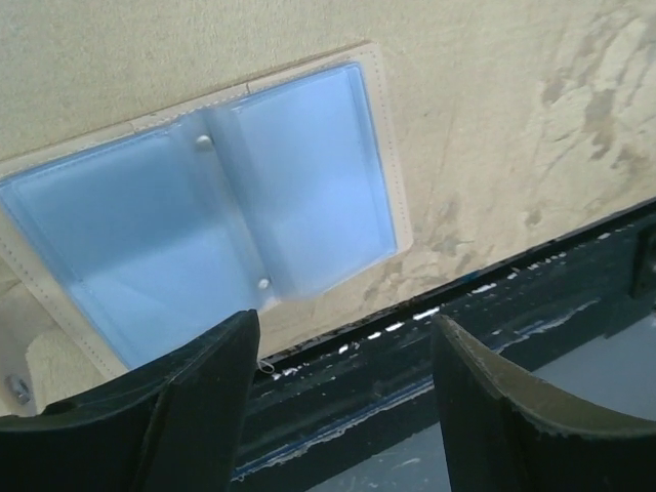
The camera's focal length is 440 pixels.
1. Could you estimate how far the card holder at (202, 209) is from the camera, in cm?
18.3 centimetres
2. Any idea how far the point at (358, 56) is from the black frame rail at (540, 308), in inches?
9.3 inches
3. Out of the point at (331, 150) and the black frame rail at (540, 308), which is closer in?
the point at (331, 150)
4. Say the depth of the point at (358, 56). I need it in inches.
7.1 inches
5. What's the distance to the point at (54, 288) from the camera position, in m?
0.179 metres
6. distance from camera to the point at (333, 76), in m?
0.175 metres
